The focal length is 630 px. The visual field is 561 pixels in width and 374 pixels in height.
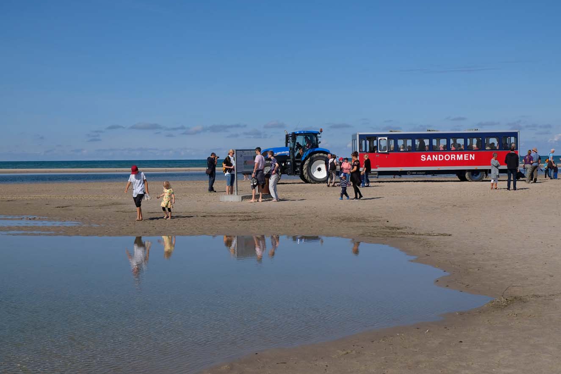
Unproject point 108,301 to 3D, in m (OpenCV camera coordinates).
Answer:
(-2.12, 1.41, 7.76)

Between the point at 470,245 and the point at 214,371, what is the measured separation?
7919 millimetres

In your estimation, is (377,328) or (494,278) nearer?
(377,328)

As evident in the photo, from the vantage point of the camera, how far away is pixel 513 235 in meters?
13.1

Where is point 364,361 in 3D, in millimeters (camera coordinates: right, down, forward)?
(726, 1515, 5456)

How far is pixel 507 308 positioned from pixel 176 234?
883cm

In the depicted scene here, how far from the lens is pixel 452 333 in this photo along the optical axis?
6.27 meters

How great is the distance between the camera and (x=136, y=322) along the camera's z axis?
22.2 feet

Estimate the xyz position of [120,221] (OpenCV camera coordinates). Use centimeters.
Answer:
(-438, 95, 1715)

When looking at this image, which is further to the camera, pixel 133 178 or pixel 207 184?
pixel 207 184

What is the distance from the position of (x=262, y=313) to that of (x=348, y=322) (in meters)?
1.02

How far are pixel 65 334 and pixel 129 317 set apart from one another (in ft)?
2.71

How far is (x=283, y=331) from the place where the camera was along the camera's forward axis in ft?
21.1

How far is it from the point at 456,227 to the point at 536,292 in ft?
22.8

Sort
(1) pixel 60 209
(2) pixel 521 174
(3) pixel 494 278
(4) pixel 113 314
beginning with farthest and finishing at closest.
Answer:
(2) pixel 521 174, (1) pixel 60 209, (3) pixel 494 278, (4) pixel 113 314

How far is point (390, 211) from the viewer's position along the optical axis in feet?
62.5

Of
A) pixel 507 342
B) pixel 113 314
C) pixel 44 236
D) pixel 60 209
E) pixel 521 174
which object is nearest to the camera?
pixel 507 342

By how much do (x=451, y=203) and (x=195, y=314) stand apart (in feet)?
51.4

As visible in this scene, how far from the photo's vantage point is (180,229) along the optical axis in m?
15.3

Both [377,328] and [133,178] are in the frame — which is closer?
[377,328]

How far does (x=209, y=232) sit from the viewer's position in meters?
14.7

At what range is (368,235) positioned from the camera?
13948mm

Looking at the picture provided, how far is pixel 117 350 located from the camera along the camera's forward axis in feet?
19.1
